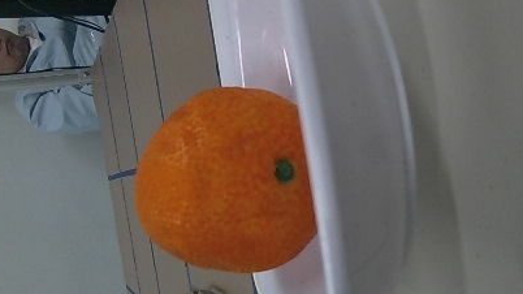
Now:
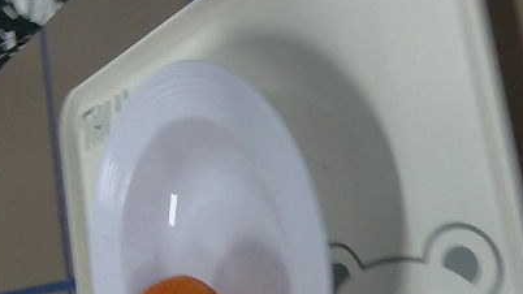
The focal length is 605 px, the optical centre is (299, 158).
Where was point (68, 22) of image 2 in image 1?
out of view
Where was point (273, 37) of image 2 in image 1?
out of view
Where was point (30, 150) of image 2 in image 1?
out of view
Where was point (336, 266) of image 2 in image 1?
out of view
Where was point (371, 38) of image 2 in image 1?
out of view
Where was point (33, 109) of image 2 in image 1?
out of view
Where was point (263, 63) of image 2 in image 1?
out of view
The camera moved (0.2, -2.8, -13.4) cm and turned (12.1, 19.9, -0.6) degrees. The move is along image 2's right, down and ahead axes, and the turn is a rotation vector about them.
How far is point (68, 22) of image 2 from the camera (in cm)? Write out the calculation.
In image 1: out of view, so can't triangulate
Depth ≈ 51.3 cm
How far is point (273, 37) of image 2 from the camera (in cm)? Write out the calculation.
In image 1: out of view, so can't triangulate
Depth ≈ 32.3 cm
